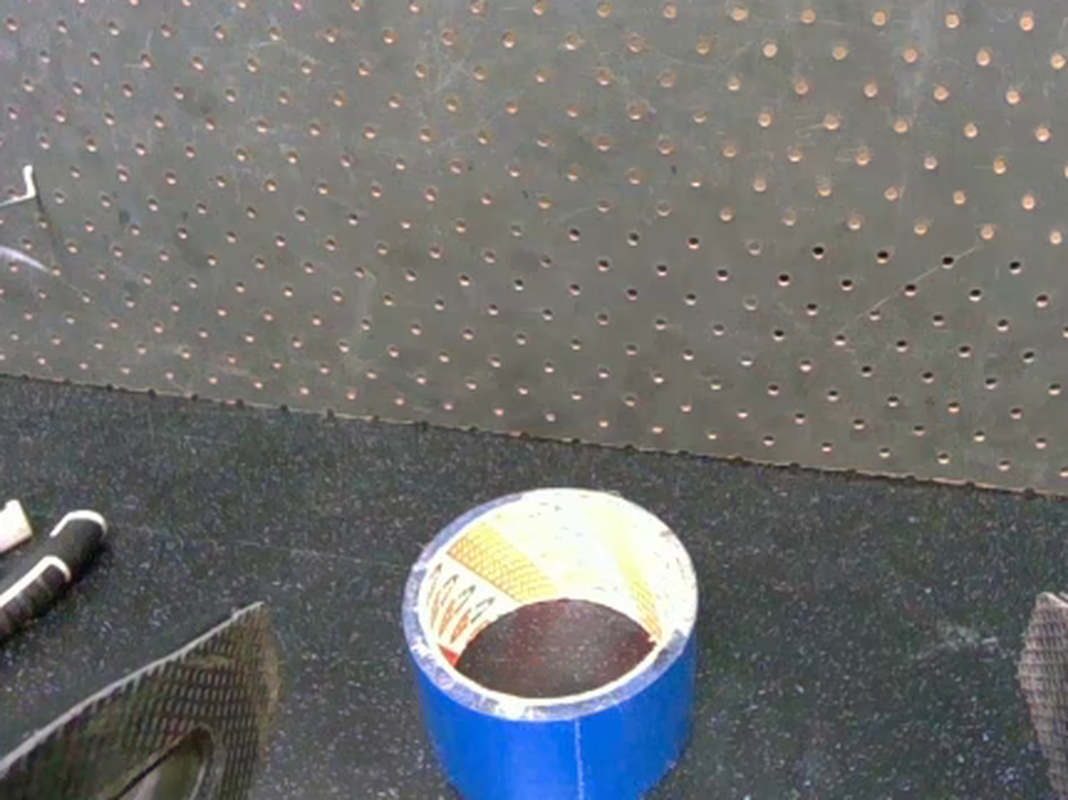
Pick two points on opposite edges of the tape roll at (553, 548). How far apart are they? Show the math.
True span ≈ 7.9 cm
Opposite edges: (407, 643), (692, 643)
Span in pixels = 692 - 407 = 285 px
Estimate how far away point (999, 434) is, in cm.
34.4
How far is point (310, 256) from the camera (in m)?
0.377
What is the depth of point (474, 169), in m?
0.344
